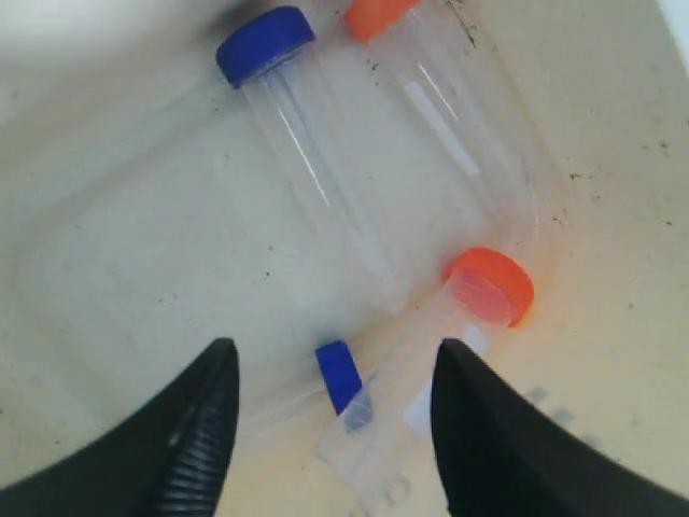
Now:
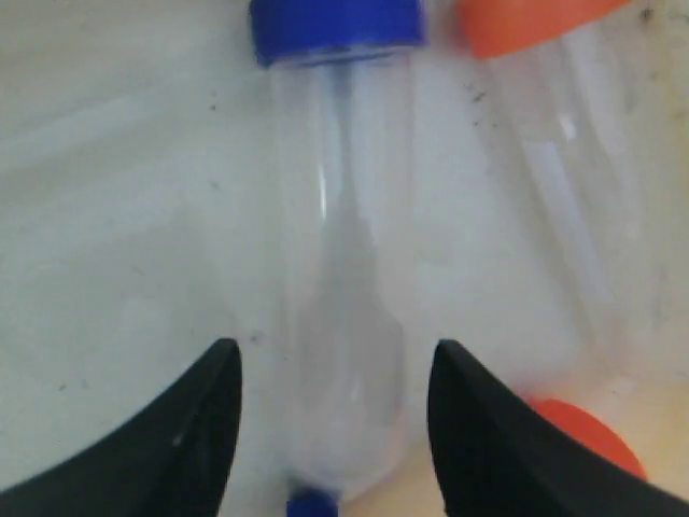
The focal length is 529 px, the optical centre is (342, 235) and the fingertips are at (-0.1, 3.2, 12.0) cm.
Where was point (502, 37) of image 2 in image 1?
[369, 26]
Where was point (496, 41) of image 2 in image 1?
[368, 29]
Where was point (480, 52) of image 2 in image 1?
[362, 38]
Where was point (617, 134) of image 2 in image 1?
[452, 67]
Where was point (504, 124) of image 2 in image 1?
[392, 79]
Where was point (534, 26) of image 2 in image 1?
[383, 16]
